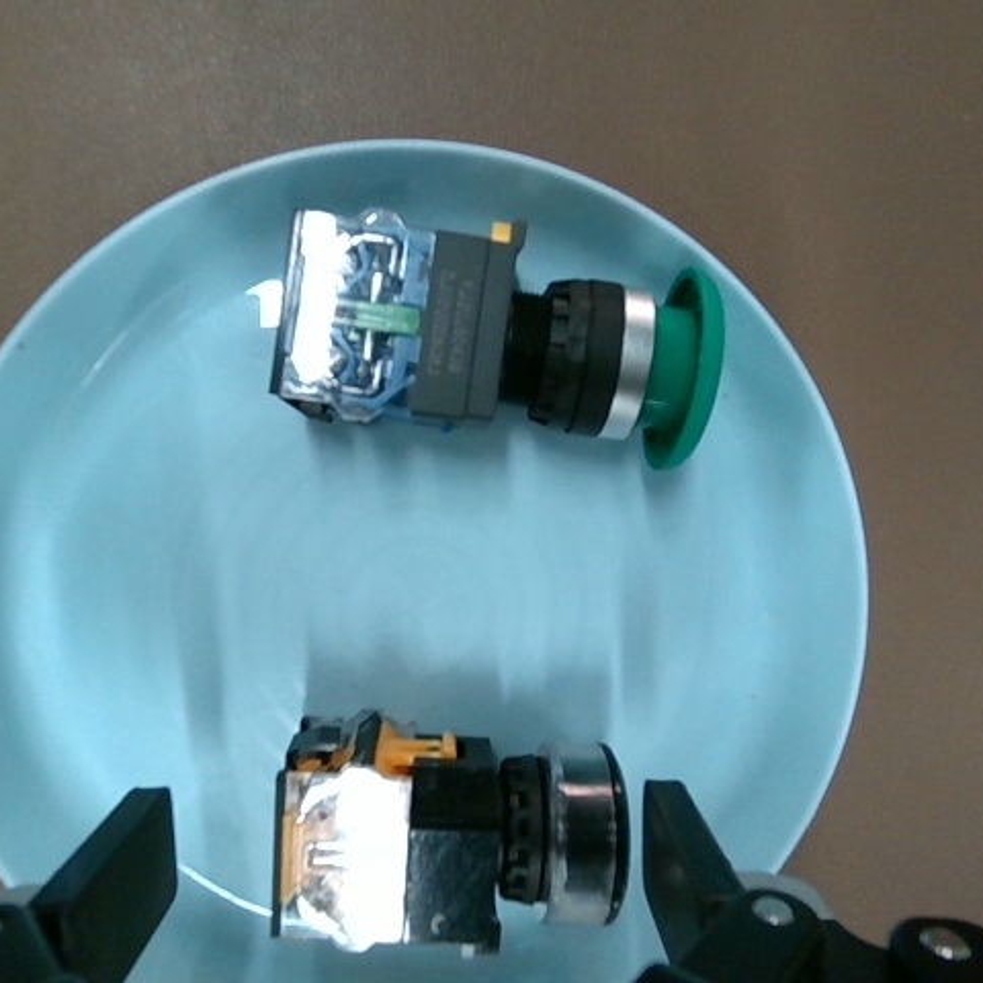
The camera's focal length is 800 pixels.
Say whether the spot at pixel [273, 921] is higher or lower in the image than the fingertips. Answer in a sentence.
In the image, the spot at pixel [273, 921] appears lower than the fingertips.
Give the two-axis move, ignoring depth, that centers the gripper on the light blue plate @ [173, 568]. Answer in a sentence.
The offset is 50 millimeters left and 48 millimeters up.
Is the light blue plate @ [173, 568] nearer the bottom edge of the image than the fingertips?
No.
